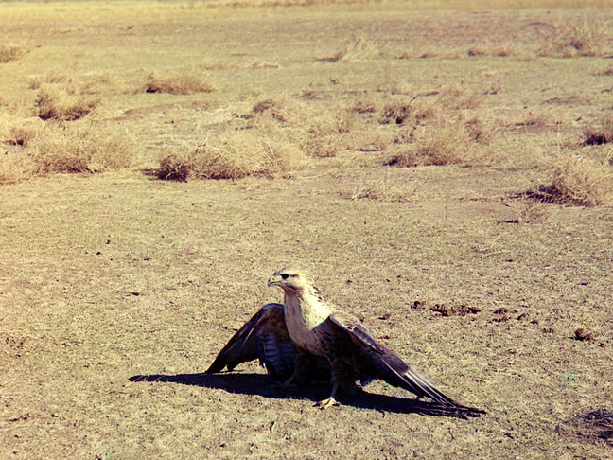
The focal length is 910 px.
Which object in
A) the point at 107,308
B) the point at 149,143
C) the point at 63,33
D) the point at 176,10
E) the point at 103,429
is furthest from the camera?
the point at 176,10

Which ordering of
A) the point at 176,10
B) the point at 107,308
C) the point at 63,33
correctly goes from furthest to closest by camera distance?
the point at 176,10 > the point at 63,33 > the point at 107,308

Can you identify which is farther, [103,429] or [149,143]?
[149,143]

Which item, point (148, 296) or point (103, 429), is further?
point (148, 296)

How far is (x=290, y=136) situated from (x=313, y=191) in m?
2.93

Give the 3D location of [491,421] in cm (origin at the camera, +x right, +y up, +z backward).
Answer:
(101, -104, -497)

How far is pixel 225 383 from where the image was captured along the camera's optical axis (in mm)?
5607

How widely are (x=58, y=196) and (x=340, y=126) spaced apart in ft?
18.2

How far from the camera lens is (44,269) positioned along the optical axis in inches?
315

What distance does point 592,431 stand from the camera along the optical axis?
4.85m

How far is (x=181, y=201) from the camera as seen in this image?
1057 centimetres

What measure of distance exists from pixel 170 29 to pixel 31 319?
31.3 metres

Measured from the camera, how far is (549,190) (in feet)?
34.3

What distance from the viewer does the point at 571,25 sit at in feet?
95.7

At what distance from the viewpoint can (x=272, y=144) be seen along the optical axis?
12.5 meters

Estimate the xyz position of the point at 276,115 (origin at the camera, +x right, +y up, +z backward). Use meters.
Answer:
(-0.49, 1.91, -15.14)

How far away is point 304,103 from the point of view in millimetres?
16964

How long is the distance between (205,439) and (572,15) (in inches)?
1488

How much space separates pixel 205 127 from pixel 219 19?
88.7 ft

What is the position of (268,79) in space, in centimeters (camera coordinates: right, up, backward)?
(-93, 363, -2211)

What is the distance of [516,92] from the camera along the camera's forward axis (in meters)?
19.3

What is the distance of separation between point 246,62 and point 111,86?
5890mm

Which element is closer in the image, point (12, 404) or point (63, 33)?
point (12, 404)
